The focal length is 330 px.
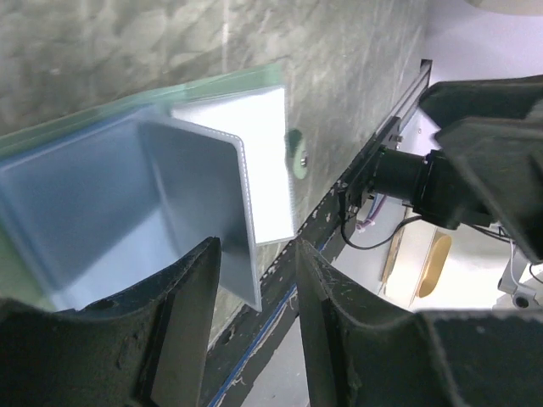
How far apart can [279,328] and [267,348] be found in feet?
0.08

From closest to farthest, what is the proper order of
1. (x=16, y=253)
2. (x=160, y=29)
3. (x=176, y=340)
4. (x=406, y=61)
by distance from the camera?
(x=176, y=340)
(x=16, y=253)
(x=160, y=29)
(x=406, y=61)

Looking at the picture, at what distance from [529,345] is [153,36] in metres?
0.16

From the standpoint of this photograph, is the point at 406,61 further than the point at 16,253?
Yes

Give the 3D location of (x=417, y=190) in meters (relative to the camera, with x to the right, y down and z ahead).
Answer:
(0.184, -0.019, 0.414)

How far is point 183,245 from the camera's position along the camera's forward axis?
17.6 cm

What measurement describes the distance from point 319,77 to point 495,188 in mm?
178

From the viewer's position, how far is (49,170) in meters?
0.12

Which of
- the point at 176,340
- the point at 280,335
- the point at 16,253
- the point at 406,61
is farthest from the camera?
the point at 406,61

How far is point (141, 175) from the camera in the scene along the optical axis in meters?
0.15

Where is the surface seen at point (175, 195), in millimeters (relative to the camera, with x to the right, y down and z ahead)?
(-45, -5, 157)

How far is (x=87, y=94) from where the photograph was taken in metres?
0.13

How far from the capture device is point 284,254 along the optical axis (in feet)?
1.04

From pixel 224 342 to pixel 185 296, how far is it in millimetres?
194

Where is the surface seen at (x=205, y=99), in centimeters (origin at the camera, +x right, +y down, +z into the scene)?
(-3.2, -5.2, 16.2)

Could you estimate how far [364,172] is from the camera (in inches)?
16.62

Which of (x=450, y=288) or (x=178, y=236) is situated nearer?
(x=178, y=236)

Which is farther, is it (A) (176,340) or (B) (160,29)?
(B) (160,29)

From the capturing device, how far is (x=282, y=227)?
0.651ft

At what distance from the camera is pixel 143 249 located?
0.16 metres

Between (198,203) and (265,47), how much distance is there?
0.389 ft

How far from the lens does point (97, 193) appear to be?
0.444 feet

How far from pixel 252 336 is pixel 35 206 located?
0.771ft
